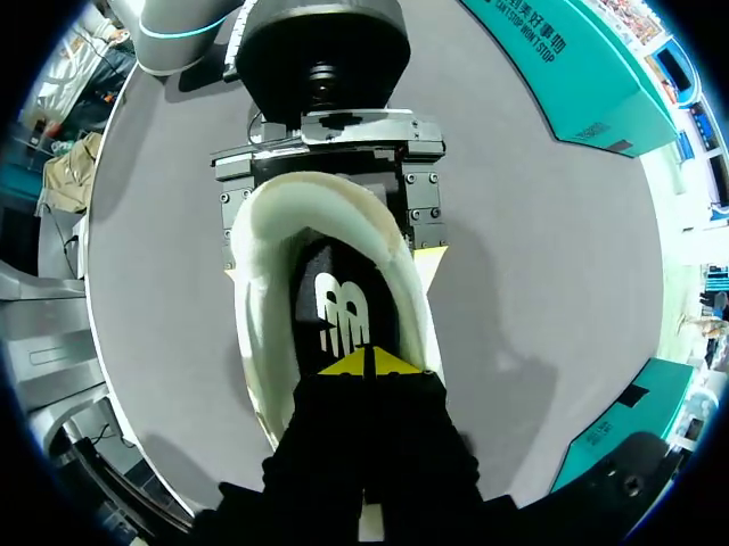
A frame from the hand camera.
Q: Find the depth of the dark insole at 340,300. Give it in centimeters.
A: about 12.5 cm
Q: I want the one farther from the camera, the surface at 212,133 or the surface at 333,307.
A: the surface at 212,133
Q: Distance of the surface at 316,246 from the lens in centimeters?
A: about 12.3 cm
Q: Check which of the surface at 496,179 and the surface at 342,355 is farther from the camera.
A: the surface at 496,179
